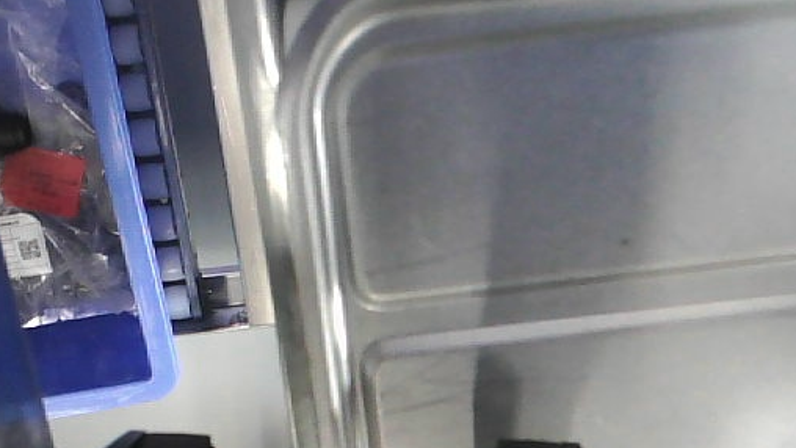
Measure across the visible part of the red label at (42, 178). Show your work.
True size ≈ 5.1 cm
Endpoints: (36, 210), (48, 151)
Size in the image = √((48 − 36)² + (210 − 151)²) = 60 px
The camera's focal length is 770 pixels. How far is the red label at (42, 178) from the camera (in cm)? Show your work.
Depth = focal length × true size / size in the image = 770 × 5.1 / 60 = 65.4 cm
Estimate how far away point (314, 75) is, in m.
0.106
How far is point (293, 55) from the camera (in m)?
0.105
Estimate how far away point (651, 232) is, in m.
0.116
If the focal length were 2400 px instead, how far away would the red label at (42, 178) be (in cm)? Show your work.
Depth = focal length × true size / size in the image = 2400 × 5.1 / 60 = 204.0 cm
